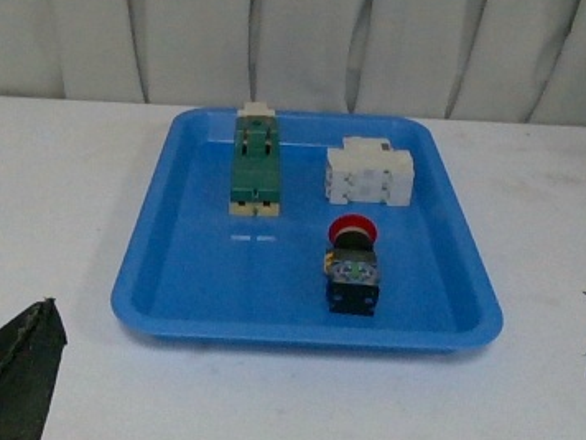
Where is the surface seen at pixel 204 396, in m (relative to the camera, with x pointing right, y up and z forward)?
(-0.055, -0.109, 0.416)

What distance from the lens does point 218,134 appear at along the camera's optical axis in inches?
26.20

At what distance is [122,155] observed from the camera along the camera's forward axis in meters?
0.646

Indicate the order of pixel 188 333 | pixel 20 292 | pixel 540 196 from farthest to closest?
pixel 540 196
pixel 20 292
pixel 188 333

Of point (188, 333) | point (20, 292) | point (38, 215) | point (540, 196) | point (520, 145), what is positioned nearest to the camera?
point (188, 333)

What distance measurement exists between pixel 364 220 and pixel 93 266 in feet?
0.701

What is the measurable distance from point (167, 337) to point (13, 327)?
1.075 feet

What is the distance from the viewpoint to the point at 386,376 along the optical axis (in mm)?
443

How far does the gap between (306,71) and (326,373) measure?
1.219 feet

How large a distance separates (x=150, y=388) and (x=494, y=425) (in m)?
0.213

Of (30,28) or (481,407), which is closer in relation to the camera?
(481,407)

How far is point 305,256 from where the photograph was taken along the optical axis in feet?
1.734

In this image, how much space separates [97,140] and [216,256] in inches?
9.14

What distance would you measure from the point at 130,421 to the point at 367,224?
8.85 inches

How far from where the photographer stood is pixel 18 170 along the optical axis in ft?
2.013

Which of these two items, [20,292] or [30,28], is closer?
[20,292]

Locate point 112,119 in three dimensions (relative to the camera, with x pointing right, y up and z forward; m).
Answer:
(-0.199, 0.111, 0.710)

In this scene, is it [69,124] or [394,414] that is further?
[69,124]

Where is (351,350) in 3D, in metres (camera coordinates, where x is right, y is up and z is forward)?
(0.039, -0.088, 0.460)

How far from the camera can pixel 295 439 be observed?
0.396 metres

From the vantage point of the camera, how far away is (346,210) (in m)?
0.583

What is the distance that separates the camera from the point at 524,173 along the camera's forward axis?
0.673 metres

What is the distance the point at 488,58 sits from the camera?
69.3 centimetres
